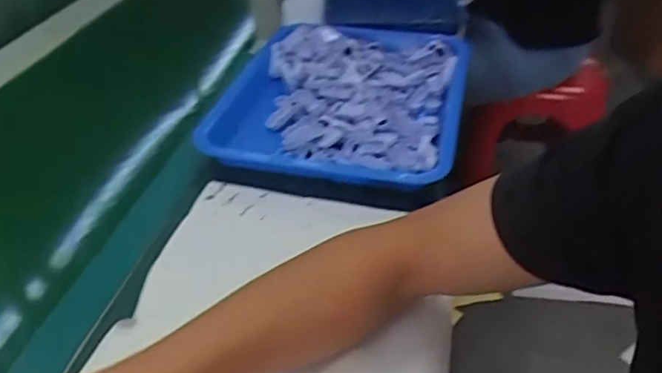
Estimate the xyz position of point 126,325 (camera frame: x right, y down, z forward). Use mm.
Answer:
(-153, 104, 427)

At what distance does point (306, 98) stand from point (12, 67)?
25.56 inches

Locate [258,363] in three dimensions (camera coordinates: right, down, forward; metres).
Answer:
(-0.044, 0.108, 0.345)

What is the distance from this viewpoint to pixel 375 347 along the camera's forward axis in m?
0.41

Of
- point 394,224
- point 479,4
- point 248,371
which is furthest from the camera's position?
point 479,4

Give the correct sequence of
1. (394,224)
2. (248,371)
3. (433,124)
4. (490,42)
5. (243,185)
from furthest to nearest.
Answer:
(490,42), (433,124), (243,185), (394,224), (248,371)

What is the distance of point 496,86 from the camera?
4.152 feet

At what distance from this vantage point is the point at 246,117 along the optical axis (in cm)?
63.4

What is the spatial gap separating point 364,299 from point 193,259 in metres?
0.19

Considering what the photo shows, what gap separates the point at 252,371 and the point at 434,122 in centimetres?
37.9

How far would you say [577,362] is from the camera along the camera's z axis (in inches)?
43.40

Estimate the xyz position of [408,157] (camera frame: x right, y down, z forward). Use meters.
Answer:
(0.078, -0.029, 0.576)

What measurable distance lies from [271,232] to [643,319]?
31.0cm

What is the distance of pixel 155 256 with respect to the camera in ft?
1.60

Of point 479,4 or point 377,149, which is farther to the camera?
point 479,4

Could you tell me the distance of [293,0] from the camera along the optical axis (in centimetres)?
126.8

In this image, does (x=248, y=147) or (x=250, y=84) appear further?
(x=250, y=84)

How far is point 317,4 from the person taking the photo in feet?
4.57

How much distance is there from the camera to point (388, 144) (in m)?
0.58

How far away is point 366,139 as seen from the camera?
59.0cm

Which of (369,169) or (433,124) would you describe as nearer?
(369,169)

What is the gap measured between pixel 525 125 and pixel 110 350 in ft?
4.23

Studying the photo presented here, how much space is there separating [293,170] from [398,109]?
16.4 cm
